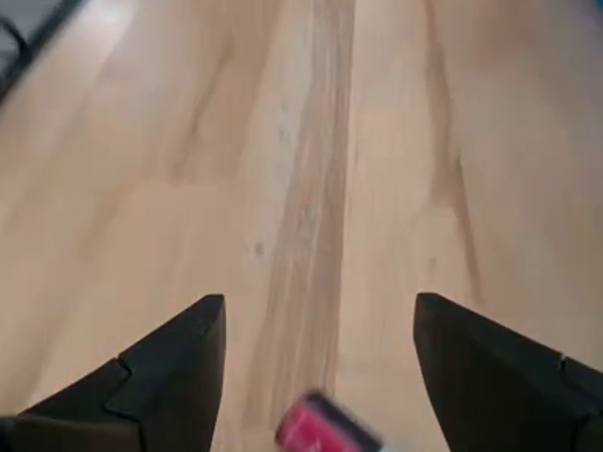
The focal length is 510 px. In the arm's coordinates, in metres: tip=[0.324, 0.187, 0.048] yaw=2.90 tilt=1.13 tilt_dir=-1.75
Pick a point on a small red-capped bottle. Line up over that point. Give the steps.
Small red-capped bottle: at (317, 448)
Spot straight below the gripper: (325, 392)
Error right in the image ≈ -0.002 m
Error up in the image ≈ -0.015 m
Image right, in the arm's axes = (cos(yaw), sin(yaw)) = (cos(2.90), sin(2.90)) = (-0.971, 0.239)
Image up, in the arm's axes = (-sin(yaw), cos(yaw)) = (-0.239, -0.971)
Move = error right × image right + error up × image up = -0.002 × (-0.971, 0.239) + (-0.015) × (-0.239, -0.971) = (0.006, 0.014) m
Goal = tip + move = (0.324, 0.187) + (0.006, 0.014) = (0.330, 0.201) m
Length of the move = √(0.006² + 0.014²) = 0.015 m
Already lined up (within 0.02 m)? 0.015 < 0.02, so yes
